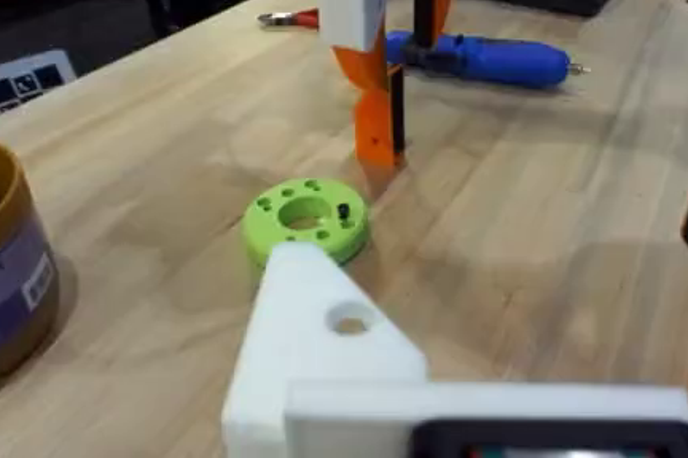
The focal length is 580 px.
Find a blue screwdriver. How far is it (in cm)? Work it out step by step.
Position in the image: (518, 62)
Opposite edges: (483, 80), (488, 39)
Size in the image = √((488 − 483)² + (80 − 39)²) = 41 px
True size ≈ 4.3 cm
Distance = focal length × true size ÷ size in the image = 580 × 4.3 ÷ 41 = 60.8 cm
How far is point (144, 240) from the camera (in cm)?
42.5
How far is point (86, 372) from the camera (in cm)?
33.4
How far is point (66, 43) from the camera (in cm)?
297.9
